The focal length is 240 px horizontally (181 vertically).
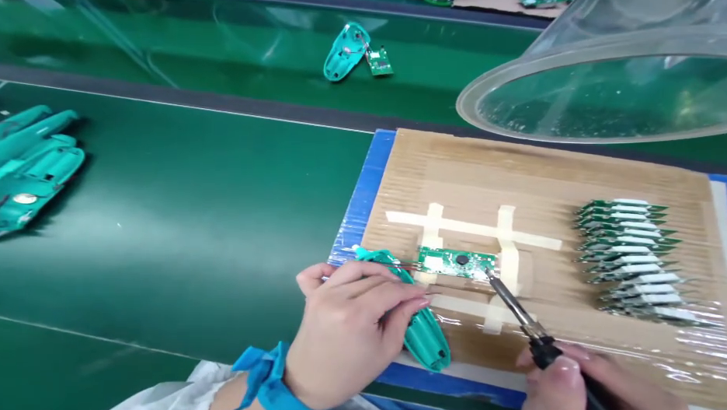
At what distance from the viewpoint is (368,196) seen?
0.916 feet

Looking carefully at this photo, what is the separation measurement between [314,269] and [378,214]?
0.109m

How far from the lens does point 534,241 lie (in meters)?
0.230

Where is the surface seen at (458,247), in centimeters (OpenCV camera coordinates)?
(9.0, 5.3, 22.0)

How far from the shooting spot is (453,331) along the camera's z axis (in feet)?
0.640

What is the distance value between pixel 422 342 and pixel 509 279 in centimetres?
10.6

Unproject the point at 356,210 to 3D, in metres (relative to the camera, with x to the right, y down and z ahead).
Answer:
(-0.008, 0.010, 0.270)

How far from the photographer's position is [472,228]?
0.241 meters

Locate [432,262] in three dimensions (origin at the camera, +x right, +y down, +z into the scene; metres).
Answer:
(0.062, 0.069, 0.210)

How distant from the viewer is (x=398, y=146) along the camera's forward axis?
298mm

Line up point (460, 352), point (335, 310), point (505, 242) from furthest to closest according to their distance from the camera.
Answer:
point (505, 242), point (460, 352), point (335, 310)

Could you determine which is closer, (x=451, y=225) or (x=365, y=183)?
(x=451, y=225)

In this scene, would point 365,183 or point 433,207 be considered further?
point 365,183

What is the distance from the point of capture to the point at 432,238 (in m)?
0.230

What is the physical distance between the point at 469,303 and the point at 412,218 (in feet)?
0.393

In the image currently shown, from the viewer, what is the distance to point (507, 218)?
24.5cm

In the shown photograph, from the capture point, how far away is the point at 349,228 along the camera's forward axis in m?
0.260

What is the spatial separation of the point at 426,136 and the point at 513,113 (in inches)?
3.81

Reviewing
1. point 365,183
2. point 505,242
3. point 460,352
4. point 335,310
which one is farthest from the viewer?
point 365,183

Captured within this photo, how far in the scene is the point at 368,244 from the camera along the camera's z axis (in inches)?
9.57

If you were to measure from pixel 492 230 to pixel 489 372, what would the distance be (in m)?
0.169

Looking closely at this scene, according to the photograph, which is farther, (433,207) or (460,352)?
(433,207)

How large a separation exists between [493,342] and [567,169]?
0.830 feet
